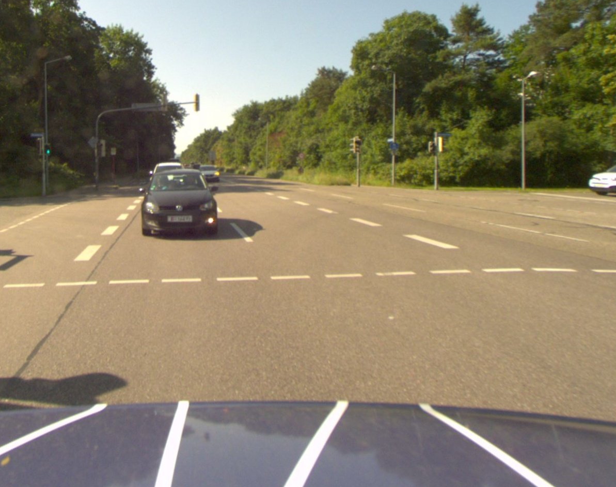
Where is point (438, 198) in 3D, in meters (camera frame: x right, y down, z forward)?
(5.84, -2.34, 25.03)

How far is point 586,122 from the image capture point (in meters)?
38.9

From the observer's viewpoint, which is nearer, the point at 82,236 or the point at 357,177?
the point at 82,236

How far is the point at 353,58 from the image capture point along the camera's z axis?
47.4 meters

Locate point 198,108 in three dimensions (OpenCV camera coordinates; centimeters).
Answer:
(-746, -902, 3033)

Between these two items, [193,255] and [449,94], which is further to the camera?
[449,94]

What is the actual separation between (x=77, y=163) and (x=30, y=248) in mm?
31738

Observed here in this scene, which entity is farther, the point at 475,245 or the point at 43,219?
the point at 43,219

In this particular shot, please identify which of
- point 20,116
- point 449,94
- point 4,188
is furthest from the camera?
point 449,94

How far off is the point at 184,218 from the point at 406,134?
39.2 m

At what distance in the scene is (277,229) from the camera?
38.4 feet

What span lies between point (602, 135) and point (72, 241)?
37.0 meters

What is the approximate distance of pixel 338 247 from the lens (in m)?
9.52

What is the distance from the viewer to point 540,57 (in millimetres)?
47845

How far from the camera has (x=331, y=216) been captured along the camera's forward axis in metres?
14.5

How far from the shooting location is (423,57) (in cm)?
4311

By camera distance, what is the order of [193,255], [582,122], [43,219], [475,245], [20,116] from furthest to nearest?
[582,122] > [20,116] > [43,219] > [475,245] > [193,255]

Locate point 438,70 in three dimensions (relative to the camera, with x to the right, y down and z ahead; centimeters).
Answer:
(1186, -1673, 4790)

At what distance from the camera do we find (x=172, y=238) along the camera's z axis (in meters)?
10.1

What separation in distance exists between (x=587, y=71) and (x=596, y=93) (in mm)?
8668

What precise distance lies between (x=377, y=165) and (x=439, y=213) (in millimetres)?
25306

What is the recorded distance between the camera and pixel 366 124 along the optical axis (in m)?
47.9

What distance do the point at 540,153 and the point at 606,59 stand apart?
30.6 ft
